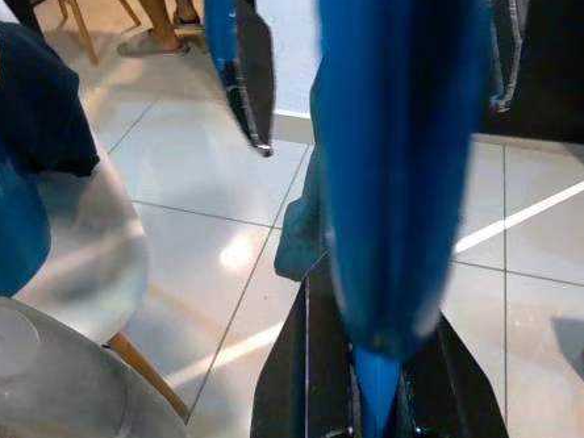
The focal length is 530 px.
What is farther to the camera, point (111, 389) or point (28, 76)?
point (28, 76)

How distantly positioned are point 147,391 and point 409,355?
0.47 metres

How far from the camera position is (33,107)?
0.61 m

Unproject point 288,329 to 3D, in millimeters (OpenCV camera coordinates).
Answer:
(0, 17, 82)

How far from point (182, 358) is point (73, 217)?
0.41m

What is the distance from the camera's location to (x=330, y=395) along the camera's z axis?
0.07m

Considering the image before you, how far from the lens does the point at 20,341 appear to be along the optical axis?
382mm

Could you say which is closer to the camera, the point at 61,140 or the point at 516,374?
the point at 61,140

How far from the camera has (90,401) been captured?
1.354ft

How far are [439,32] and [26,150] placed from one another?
68.1 centimetres

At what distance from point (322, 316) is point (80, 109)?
0.68m

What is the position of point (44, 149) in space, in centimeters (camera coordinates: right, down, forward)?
(-30.0, -8.5, 64.9)

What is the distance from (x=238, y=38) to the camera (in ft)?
0.52

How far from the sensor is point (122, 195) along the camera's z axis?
79.4 centimetres

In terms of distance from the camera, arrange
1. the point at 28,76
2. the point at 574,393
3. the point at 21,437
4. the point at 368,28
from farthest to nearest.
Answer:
the point at 574,393, the point at 28,76, the point at 21,437, the point at 368,28

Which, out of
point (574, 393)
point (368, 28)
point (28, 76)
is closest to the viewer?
point (368, 28)

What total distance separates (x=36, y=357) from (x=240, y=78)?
1.027ft

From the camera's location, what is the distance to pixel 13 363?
371mm

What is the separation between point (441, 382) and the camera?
0.229 ft

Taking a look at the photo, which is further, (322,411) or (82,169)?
(82,169)

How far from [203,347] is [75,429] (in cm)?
68.0

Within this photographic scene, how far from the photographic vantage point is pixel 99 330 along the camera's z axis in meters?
0.69

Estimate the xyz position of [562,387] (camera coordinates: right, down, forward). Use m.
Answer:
(0.495, 0.308, 0.964)
